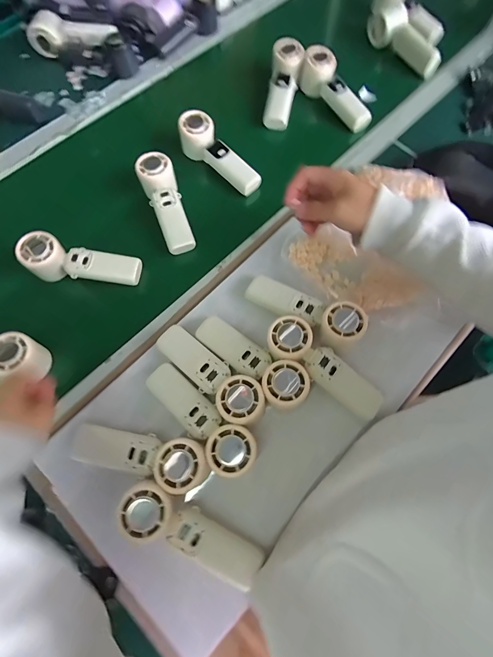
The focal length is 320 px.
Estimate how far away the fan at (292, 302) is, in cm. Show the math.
Edge pixels: (244, 294), (365, 331)
Actual size: about 17.2 cm
Apparent size = sqrt((365 - 244)^2 + (331 - 294)^2) = 127 px
Distance = focal length * actual size / apparent size = 320 * 17.2 / 127 = 43.3 cm
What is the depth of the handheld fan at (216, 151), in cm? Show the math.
Edge pixels: (180, 114), (249, 196)
Actual size: about 18.7 cm
Apparent size = sqrt((249 - 180)^2 + (196 - 114)^2) = 107 px
Distance = focal length * actual size / apparent size = 320 * 18.7 / 107 = 55.9 cm
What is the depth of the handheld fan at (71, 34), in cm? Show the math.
Edge pixels: (26, 27), (103, 45)
Actual size: about 16.0 cm
Apparent size = sqrt((103 - 26)^2 + (45 - 27)^2) = 79 px
Distance = focal length * actual size / apparent size = 320 * 16.0 / 79 = 64.8 cm
